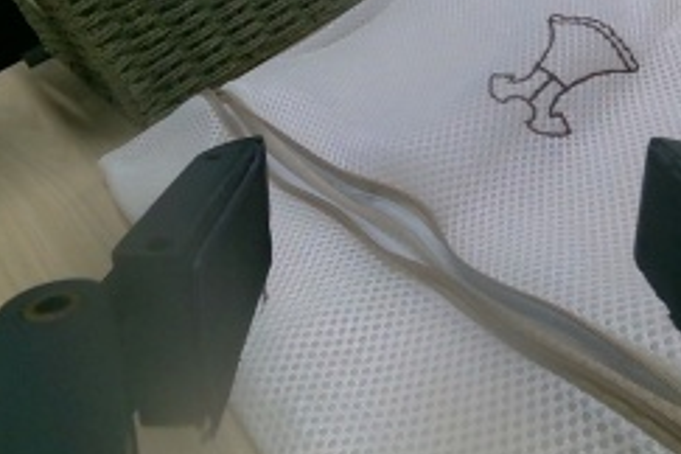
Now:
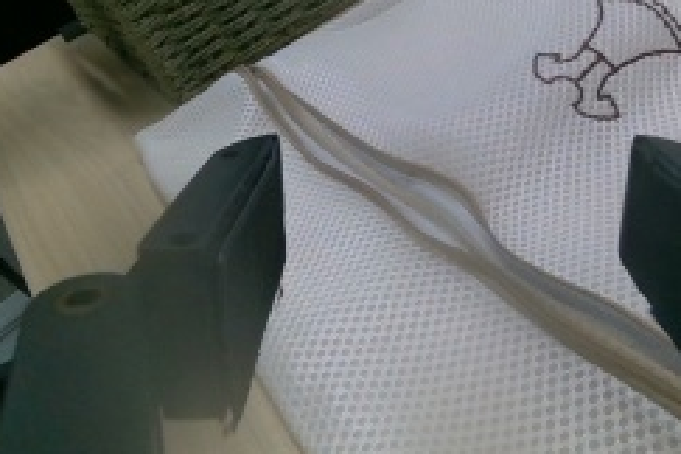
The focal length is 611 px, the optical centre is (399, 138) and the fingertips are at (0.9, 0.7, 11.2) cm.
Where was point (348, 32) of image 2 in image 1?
[312, 55]
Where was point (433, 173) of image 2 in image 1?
[393, 190]
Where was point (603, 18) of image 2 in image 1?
[555, 40]
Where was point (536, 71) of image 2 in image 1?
[491, 91]
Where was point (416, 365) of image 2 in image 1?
[379, 378]
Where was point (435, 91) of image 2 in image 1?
[395, 111]
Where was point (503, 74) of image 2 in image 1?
[460, 94]
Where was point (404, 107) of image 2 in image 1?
[365, 127]
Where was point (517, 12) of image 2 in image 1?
[473, 35]
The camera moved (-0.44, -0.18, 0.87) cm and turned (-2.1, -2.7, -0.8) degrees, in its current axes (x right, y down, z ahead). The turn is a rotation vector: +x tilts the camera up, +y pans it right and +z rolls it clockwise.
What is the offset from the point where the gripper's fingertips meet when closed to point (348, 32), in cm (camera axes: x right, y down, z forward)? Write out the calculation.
Match in image 1: (312, 55)
Lens distortion: small
Corrected for the turn = (312, 55) rotated by (2.1, 2.7, 0.8) degrees = (342, 32)
Disparity in x = 342 - 348 = -6 px, too small to triangulate
Depth by eye ~ 36.7 cm
Right of the camera = (x - centre x) * depth / focal length = (348 - 399) * 36.7 / 611 = -3.1 cm
Down from the camera = (y - centre y) * depth / focal length = (32 - 138) * 36.7 / 611 = -6.4 cm
From the fingertips = (right, down, depth) - fingertips = (-3.1, -6.4, 36.7) - (0.9, 0.7, 11.2) = (-4.0, -7.1, 25.5) cm
Between the fingers? no
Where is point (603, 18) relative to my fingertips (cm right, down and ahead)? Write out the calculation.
Match in image 1: (555, 40)
Lens distortion: small, but the shift is too small to rely on once the turn is undone
Depth by eye ~ 28.0 cm
Right of the camera = (x - centre x) * depth / focal length = (603 - 399) * 28.0 / 611 = 9.3 cm
Down from the camera = (y - centre y) * depth / focal length = (18 - 138) * 28.0 / 611 = -5.5 cm
From the fingertips = (right, down, depth) - fingertips = (9.3, -5.5, 28.0) - (0.9, 0.7, 11.2) = (8.4, -6.2, 16.8) cm
Between the fingers? no
